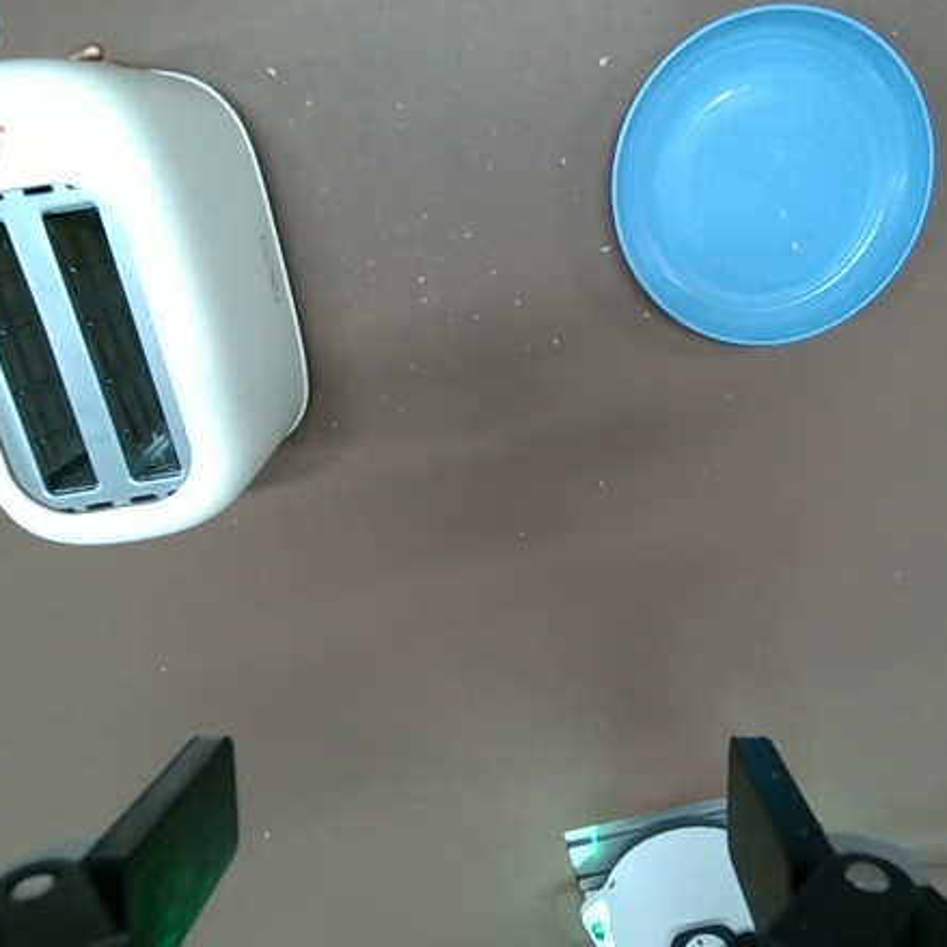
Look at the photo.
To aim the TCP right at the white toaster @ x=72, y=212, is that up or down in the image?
Up
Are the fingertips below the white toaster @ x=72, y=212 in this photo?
Yes
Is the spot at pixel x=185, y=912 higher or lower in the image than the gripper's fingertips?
Lower
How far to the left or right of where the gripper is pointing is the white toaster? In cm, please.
20.0cm to the left
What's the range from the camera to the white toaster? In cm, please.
37.3cm
